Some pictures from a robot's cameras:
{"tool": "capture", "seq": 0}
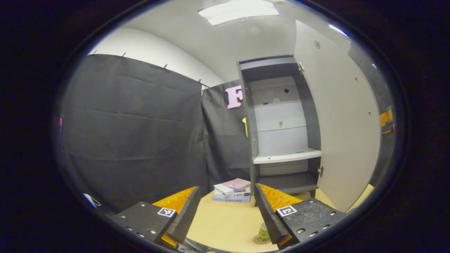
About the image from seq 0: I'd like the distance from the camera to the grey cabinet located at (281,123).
Approximately 29.5 inches.
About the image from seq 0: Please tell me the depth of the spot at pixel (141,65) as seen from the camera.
Approximately 30.7 inches.
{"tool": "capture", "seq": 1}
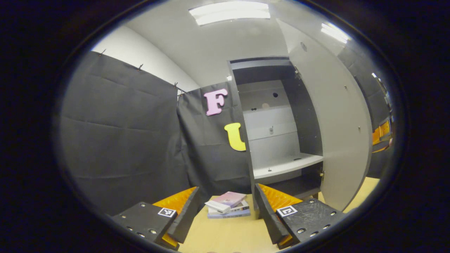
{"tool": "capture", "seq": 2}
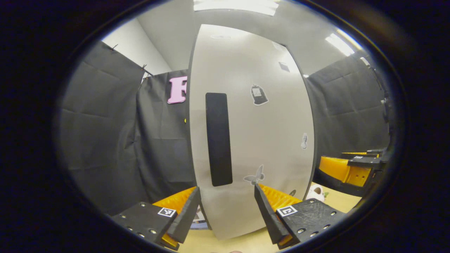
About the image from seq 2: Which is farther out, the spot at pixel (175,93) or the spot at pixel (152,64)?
The spot at pixel (152,64).
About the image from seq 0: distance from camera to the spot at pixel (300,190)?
Approximately 15.4 inches.
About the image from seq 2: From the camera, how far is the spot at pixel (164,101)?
Approximately 38.2 inches.
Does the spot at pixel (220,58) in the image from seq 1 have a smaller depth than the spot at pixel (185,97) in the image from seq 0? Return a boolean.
False
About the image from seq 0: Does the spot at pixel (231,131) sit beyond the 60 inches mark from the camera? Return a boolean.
False
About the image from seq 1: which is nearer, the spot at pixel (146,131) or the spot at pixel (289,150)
The spot at pixel (289,150).
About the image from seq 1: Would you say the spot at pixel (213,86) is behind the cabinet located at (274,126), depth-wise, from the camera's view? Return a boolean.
True
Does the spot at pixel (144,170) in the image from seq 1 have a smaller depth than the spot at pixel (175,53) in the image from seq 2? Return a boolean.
True
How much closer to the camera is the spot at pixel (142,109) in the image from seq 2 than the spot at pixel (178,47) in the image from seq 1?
21.3 inches.
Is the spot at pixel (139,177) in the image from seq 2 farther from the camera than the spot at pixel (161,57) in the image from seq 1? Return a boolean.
False
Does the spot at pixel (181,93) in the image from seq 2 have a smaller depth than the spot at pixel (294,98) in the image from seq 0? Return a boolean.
False
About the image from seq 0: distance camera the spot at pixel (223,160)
Approximately 47.2 inches.
